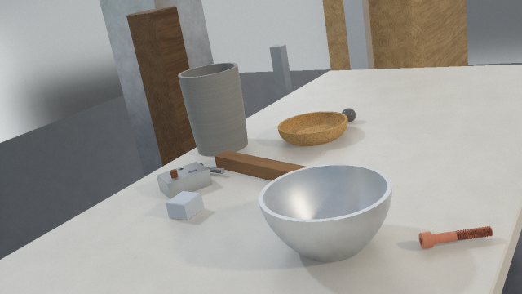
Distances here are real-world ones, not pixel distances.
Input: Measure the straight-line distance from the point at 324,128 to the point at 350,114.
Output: ~53 millimeters
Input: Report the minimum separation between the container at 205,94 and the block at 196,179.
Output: ~78 millimeters
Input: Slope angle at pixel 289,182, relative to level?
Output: ~80 deg
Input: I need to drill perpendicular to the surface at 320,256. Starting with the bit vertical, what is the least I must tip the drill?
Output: ~52 deg
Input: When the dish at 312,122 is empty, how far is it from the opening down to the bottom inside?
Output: ~20 millimeters
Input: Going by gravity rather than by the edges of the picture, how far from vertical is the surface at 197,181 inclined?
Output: ~0 deg
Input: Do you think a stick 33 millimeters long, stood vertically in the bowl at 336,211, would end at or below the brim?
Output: yes
